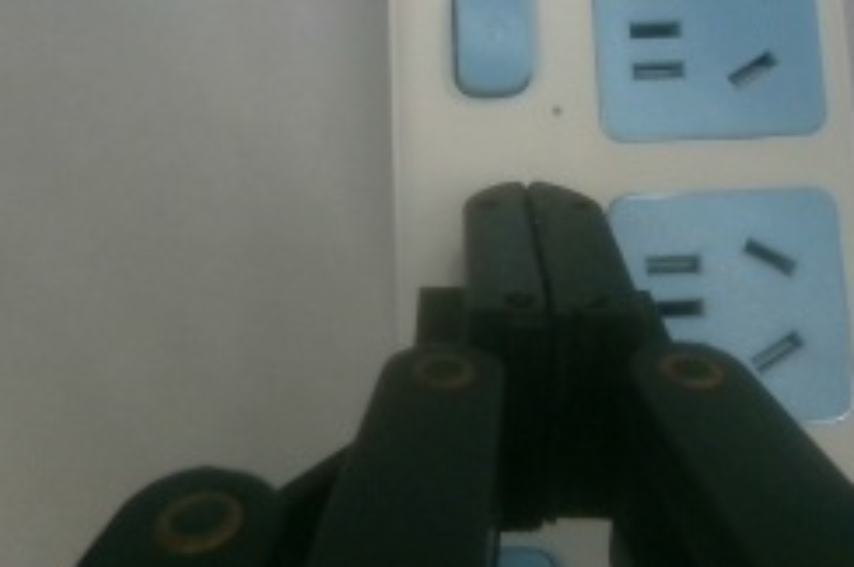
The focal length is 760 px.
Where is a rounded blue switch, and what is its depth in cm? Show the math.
Position in the image: (498, 40)
Edge pixels: (453, 36), (533, 36)
Size in pixels = 533 − 453 = 80 px
Actual size ≈ 1.2 cm
Distance = focal length × actual size / size in pixels = 760 × 1.2 / 80 = 11.4 cm
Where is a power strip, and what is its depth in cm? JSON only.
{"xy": [610, 110], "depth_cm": 11.5}
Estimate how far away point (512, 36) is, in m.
0.12
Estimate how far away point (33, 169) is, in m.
0.15
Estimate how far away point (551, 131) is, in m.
0.12
